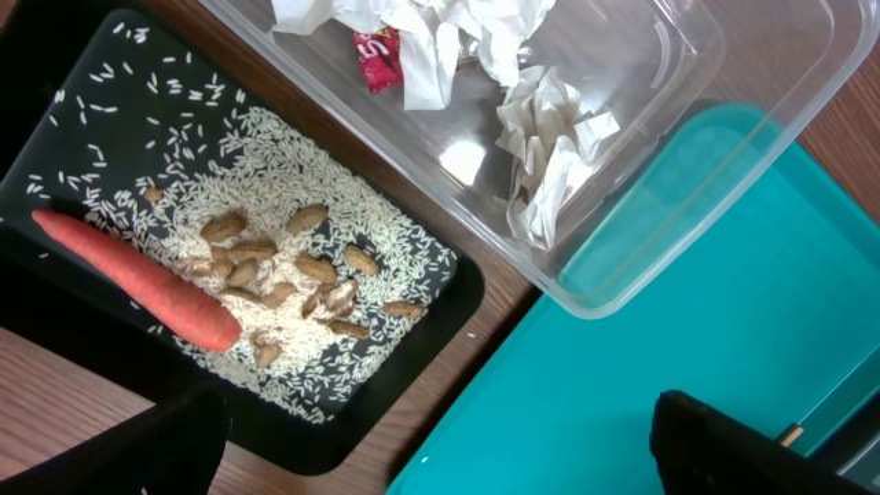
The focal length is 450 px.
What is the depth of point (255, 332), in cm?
29.1
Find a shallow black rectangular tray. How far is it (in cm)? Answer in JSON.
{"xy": [65, 310], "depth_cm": 27.1}
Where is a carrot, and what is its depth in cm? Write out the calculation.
Pixel: (179, 303)
Edge pixels: (125, 291), (147, 258)
Span in the image = √((147 − 125)² + (291 − 258)²) = 40 px
Actual span ≈ 2.2 cm
Distance = focal length × actual span / span in the image = 450 × 2.2 / 40 = 24.8 cm
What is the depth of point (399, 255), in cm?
29.7
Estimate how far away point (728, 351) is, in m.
0.359
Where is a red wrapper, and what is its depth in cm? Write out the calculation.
Pixel: (377, 46)
Edge pixels: (375, 33), (388, 87)
Span in the image = √((388 − 375)² + (87 − 33)²) = 56 px
Actual span ≈ 2.7 cm
Distance = focal length × actual span / span in the image = 450 × 2.7 / 56 = 21.7 cm
